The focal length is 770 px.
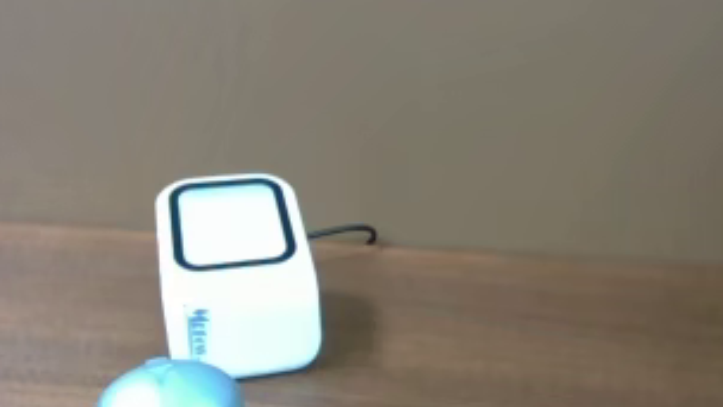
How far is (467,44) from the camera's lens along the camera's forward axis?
567mm

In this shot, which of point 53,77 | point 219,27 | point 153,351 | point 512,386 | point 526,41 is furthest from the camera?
point 53,77

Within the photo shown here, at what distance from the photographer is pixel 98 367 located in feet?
1.556

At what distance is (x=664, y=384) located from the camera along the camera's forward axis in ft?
1.442

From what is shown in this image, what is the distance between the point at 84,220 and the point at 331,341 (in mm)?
300

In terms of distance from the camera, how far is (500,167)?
595 millimetres

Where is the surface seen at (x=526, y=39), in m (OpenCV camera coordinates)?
(0.119, -0.115, 0.557)

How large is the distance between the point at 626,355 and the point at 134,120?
0.422m

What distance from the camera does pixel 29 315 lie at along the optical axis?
539 millimetres

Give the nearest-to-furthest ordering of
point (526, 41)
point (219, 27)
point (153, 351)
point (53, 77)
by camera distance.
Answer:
point (153, 351), point (526, 41), point (219, 27), point (53, 77)

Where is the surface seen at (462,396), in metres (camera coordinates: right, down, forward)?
(0.059, 0.112, 0.436)

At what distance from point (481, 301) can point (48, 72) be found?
0.389 metres

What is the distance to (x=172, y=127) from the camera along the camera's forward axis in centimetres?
64.0

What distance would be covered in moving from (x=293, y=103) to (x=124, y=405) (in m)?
0.468

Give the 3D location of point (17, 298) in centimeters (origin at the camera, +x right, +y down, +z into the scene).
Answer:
(-24.4, 6.9, 56.3)

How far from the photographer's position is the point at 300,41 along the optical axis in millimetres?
593

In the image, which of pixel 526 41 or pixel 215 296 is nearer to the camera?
pixel 215 296

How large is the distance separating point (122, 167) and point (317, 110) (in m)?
0.178

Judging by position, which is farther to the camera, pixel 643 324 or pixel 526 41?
pixel 526 41

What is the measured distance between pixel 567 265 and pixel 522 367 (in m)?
0.157

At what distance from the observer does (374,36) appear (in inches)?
22.81

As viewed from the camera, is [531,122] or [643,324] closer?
[643,324]

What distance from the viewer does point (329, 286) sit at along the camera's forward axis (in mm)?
569
